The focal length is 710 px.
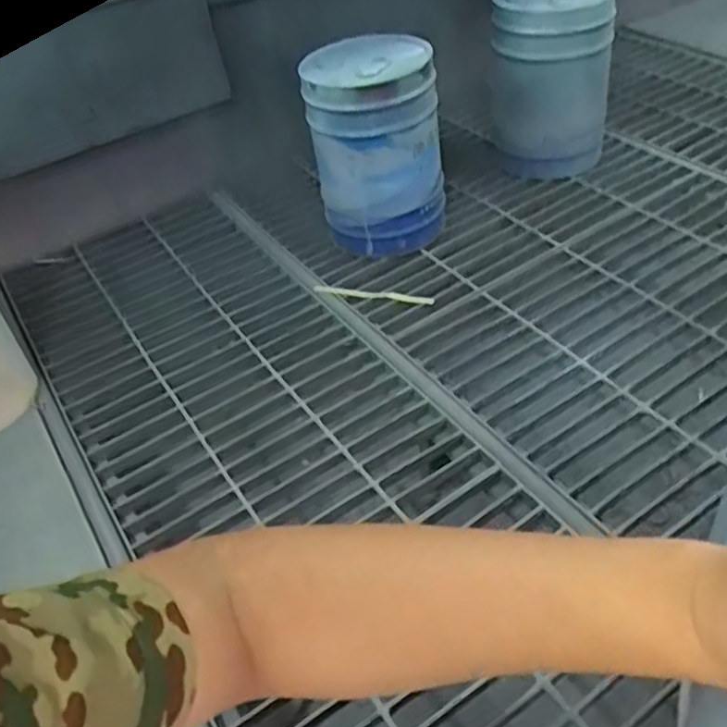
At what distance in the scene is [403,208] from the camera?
149.4 cm

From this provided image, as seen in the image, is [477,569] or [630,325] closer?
[477,569]

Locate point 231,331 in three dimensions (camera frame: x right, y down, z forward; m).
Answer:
(-0.258, -0.063, 1.400)

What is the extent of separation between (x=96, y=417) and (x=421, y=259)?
0.701 m

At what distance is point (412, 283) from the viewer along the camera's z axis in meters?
1.421

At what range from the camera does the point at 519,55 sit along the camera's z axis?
4.696ft

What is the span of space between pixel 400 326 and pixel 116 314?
0.621m

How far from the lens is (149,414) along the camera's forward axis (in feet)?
4.152

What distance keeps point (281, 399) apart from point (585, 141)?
0.944 metres

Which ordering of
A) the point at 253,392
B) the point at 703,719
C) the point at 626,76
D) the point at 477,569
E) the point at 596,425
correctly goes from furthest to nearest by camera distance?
1. the point at 626,76
2. the point at 253,392
3. the point at 596,425
4. the point at 703,719
5. the point at 477,569

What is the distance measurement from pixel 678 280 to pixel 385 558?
1230mm

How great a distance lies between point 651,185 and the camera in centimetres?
157.4

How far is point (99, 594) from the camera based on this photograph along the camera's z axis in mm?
299

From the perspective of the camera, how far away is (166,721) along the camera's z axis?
0.287 meters

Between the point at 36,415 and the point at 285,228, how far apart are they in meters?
0.680

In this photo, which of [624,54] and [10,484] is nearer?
[10,484]

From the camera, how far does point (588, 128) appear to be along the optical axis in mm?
1607

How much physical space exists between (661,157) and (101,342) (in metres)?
1.315

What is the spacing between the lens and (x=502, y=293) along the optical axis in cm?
141.5

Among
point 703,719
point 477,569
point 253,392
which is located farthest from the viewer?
point 253,392

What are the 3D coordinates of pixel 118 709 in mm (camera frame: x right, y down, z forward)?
(-90, 127, 266)

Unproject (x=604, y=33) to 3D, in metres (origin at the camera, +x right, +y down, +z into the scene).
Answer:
(0.496, -0.679, 1.447)

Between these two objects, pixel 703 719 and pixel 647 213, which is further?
pixel 647 213
